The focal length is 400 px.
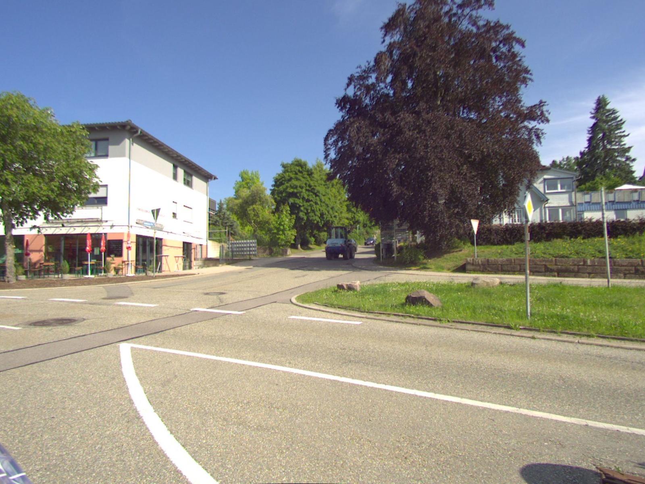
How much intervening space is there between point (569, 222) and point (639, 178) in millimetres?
44061

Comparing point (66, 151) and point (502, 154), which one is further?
point (502, 154)

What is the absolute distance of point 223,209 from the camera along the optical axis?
43220 mm

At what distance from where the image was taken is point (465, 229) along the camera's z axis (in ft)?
73.2

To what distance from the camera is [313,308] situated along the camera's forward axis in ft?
36.6

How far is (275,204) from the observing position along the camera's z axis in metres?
48.1

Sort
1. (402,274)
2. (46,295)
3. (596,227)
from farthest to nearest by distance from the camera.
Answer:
(596,227) > (402,274) > (46,295)

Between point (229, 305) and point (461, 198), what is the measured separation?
14291mm

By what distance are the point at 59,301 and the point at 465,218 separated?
21439 millimetres

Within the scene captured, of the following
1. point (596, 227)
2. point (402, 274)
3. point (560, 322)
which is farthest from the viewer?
point (596, 227)

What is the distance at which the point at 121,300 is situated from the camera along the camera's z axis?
1281 cm

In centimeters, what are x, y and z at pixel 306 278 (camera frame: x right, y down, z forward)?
(-82, 181, 2089)

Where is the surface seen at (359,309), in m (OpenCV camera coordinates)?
(0.92, 1.64, 10.09)

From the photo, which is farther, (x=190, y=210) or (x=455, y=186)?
(x=190, y=210)

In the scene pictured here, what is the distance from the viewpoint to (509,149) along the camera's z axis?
2180 centimetres

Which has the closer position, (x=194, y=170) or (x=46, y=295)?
(x=46, y=295)

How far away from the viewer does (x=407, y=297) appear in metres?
11.7

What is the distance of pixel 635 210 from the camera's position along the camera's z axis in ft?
121

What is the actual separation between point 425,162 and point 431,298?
11720 mm

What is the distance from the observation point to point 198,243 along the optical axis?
3473 centimetres

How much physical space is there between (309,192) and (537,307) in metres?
39.8

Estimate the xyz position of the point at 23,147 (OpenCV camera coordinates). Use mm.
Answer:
(-11962, -3681, 15541)

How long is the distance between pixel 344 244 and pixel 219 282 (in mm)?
14313
